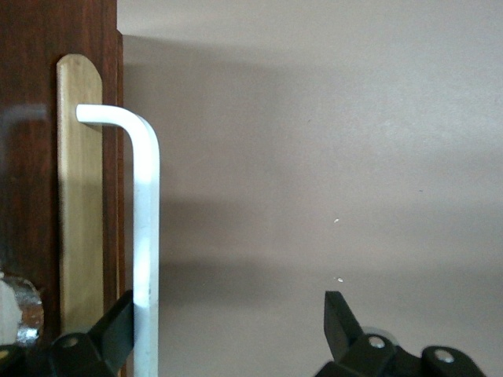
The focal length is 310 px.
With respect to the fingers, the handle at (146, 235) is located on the left.
